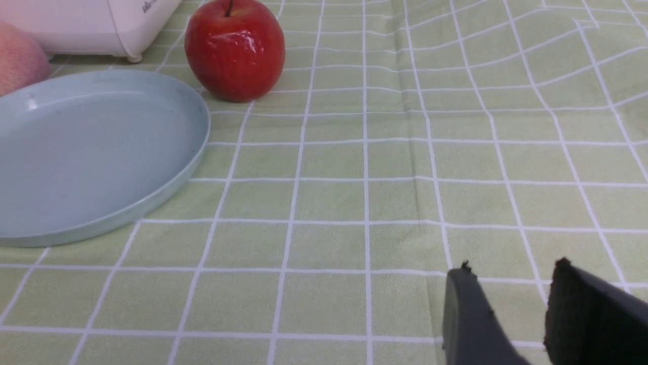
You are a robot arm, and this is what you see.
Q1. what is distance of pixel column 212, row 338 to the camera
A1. 23.2 cm

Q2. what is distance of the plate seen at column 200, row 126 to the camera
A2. 34.8 cm

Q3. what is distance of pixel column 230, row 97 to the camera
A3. 38.2 cm

